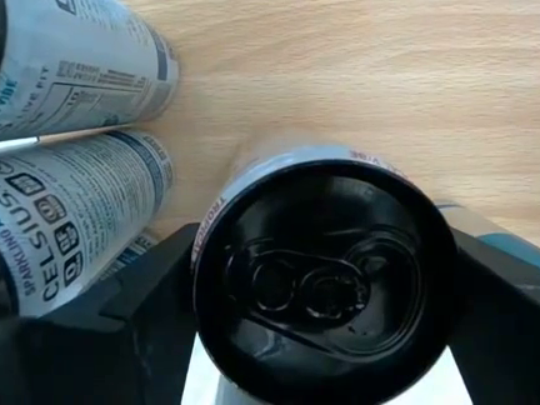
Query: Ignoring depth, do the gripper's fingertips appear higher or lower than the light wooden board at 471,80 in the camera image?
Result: The gripper's fingertips are lower in the camera image.
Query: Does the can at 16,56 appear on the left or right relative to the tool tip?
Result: Relative to the gripper, the can at 16,56 is on the left.
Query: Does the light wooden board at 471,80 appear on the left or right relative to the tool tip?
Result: Relative to the gripper, the light wooden board is on the right.
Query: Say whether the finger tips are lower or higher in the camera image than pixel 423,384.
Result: The finger tips are higher in the camera image.
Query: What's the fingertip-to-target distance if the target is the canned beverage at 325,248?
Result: The distance separating the canned beverage at 325,248 from the fingertips is 27 millimetres.
